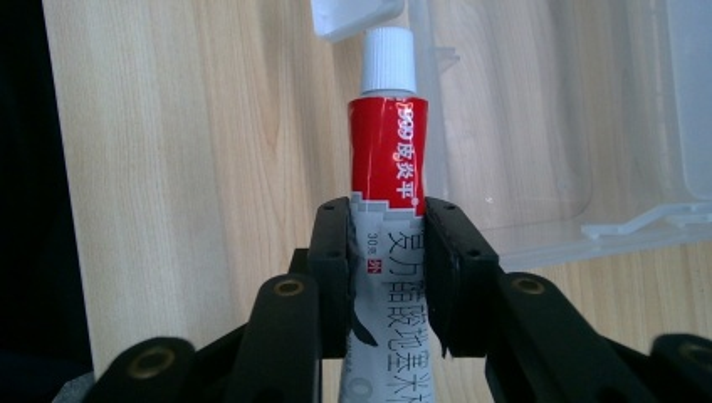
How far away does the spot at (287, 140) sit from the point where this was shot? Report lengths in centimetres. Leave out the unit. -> 24.2
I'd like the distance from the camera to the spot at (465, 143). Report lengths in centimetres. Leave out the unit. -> 26.9
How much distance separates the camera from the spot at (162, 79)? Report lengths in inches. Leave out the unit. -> 8.9
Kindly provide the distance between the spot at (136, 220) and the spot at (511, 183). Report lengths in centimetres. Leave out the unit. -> 25.9
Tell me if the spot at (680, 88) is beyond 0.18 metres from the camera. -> Yes
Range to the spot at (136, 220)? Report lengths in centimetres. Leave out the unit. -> 22.2
